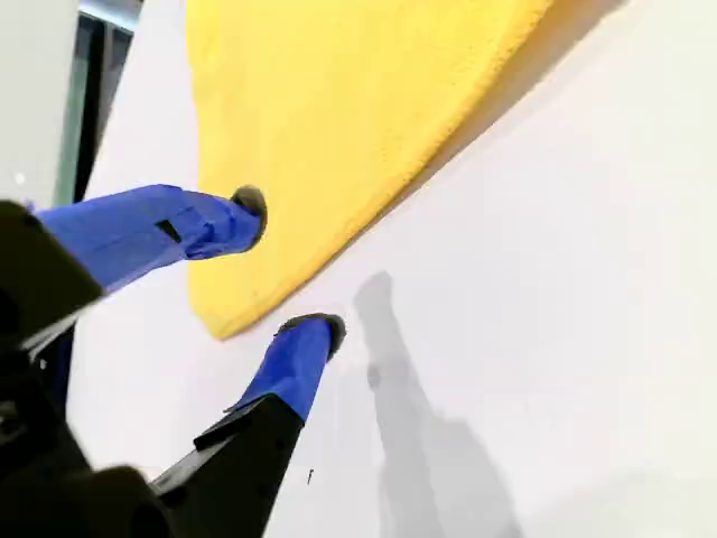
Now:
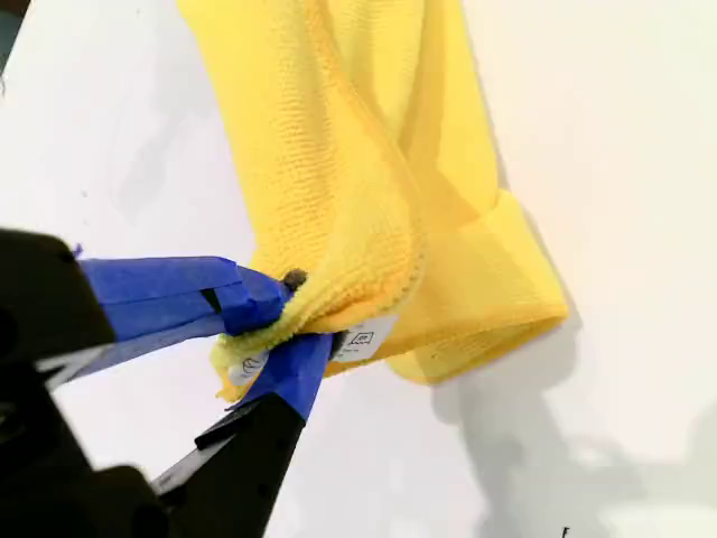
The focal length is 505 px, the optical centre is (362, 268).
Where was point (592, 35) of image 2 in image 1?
out of view
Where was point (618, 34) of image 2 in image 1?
out of view
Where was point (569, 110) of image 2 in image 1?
out of view
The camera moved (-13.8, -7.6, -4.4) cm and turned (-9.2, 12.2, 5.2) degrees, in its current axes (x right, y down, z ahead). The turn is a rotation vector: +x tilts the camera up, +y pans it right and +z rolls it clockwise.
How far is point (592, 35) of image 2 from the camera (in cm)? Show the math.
In image 1: out of view, so can't triangulate
Depth ≈ 21.1 cm
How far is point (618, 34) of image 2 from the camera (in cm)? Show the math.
In image 1: out of view, so can't triangulate
Depth ≈ 20.5 cm
